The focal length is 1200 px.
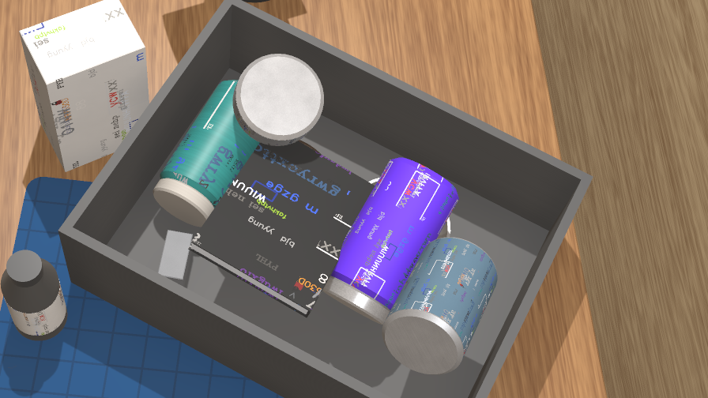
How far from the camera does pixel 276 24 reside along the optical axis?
1.179 m

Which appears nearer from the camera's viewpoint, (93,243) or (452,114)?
(93,243)

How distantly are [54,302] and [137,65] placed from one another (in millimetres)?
230

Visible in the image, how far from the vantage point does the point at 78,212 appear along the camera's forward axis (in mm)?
1066

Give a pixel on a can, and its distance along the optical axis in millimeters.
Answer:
(440,306), 1011 millimeters

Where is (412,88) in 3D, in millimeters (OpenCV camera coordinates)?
(57, -107, 1164)

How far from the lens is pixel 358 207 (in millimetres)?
1156

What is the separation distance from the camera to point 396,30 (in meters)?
1.339

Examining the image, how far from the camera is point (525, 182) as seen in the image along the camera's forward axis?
1.191 meters

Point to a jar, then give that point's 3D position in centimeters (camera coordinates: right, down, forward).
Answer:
(205, 160), at (-14.3, -3.7, 115.5)

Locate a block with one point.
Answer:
(176, 257)

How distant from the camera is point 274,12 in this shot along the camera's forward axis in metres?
1.331

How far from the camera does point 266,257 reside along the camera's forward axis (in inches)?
42.36

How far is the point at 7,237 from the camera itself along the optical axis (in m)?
1.176

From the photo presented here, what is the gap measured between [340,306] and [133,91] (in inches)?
11.43

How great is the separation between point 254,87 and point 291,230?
0.143m

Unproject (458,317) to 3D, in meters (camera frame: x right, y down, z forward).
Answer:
(0.089, 0.101, 1.015)

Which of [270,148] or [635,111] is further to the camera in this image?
[635,111]

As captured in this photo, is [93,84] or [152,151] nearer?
[93,84]

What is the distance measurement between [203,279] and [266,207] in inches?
4.61
